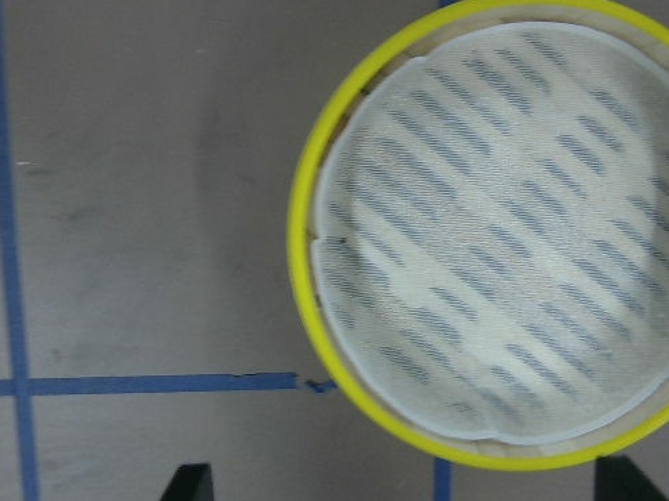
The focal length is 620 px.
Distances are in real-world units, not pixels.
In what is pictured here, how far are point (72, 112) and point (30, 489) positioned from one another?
21.7 cm

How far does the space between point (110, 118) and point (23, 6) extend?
0.07 meters

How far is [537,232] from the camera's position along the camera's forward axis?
0.32m

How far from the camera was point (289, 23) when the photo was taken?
0.32 meters

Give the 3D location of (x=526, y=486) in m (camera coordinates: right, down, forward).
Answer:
(0.113, 0.139, 0.365)

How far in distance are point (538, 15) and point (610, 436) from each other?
0.704 ft

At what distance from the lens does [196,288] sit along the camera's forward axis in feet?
1.14

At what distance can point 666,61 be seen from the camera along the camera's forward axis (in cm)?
28.8

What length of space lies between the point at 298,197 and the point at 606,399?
0.20 m

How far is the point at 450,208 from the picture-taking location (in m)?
0.32

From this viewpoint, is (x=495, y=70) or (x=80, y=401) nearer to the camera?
(x=495, y=70)

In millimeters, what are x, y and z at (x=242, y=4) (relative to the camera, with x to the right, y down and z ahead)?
(-47, -127, 323)

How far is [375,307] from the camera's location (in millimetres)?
324

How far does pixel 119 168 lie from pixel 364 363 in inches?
6.55

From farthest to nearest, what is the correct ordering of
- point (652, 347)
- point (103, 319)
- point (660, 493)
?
point (103, 319) > point (652, 347) > point (660, 493)

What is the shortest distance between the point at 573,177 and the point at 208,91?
0.20m

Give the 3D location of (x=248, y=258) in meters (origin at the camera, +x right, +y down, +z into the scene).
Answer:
(-0.047, 0.004, 0.345)

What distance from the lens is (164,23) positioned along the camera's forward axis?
325 mm

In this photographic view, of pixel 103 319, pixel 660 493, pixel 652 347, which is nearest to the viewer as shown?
pixel 660 493

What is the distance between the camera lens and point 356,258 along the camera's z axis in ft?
1.05

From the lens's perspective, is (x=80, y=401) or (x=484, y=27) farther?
(x=80, y=401)

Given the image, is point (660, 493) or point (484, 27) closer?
point (660, 493)

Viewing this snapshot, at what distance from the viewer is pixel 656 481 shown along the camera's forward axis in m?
0.36
